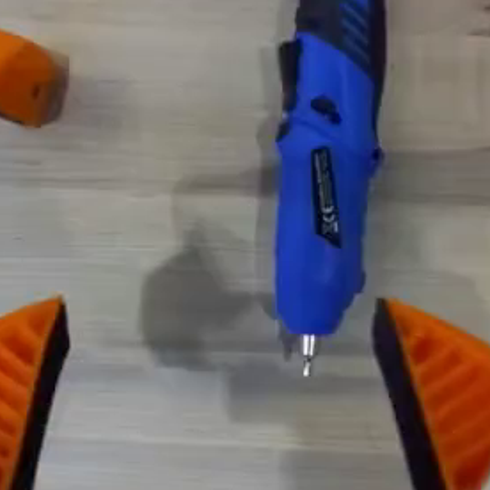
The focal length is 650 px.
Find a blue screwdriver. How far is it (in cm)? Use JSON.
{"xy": [331, 61], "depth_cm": 32.0}
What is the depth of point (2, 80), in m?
0.296
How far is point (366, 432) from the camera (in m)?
0.381
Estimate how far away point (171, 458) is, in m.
0.386
